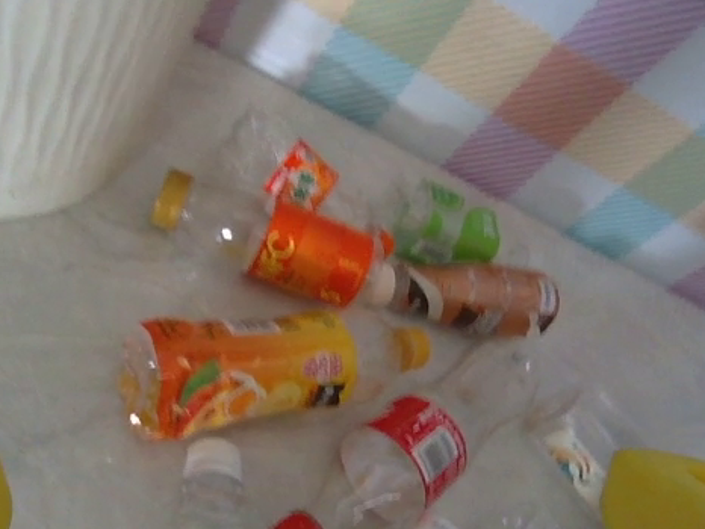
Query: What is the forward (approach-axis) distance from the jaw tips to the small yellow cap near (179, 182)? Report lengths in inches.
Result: 12 inches from the fingertips.
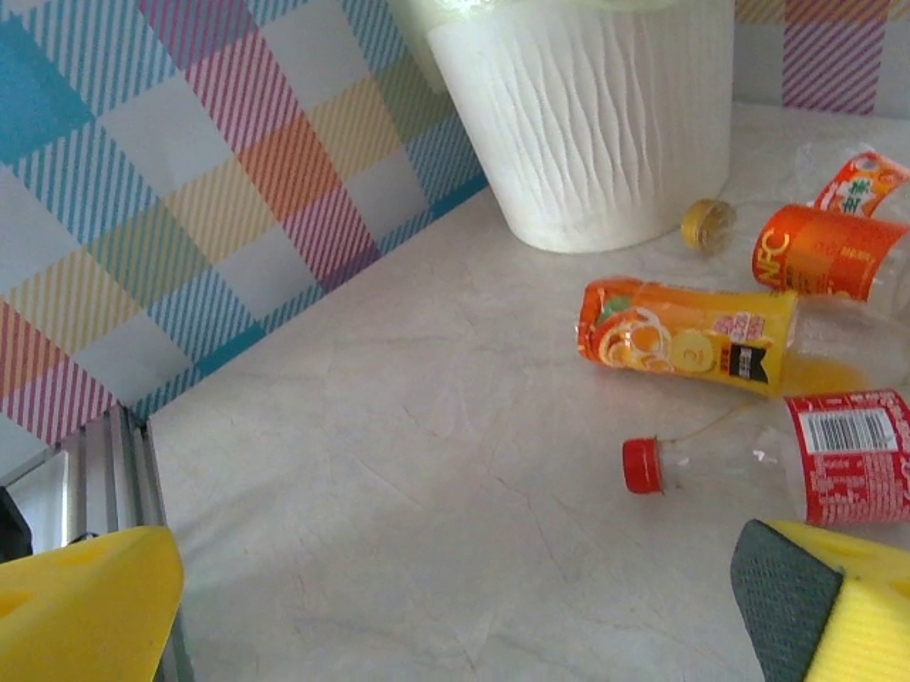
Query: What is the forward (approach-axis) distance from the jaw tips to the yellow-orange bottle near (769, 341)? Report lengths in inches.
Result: 8 inches from the fingertips.
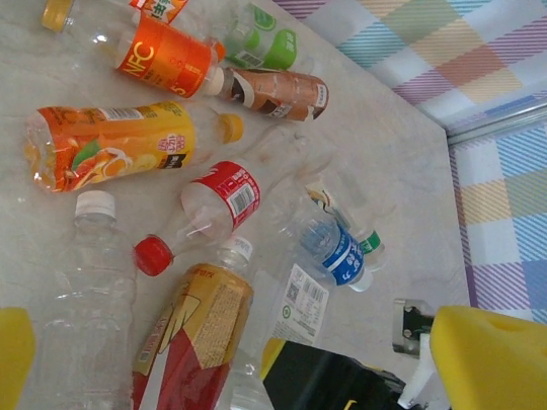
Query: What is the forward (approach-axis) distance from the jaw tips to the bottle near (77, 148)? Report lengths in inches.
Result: 8 inches from the fingertips.
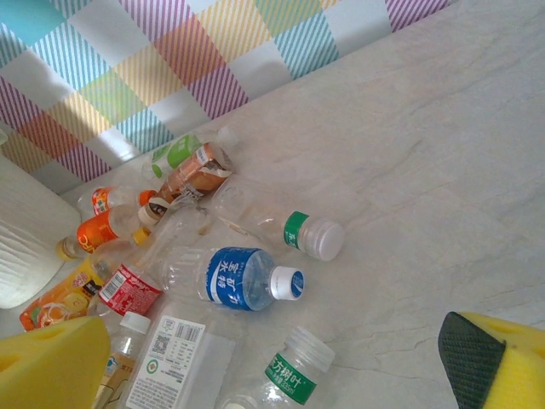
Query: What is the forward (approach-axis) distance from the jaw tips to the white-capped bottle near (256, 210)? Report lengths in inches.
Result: 13 inches from the fingertips.
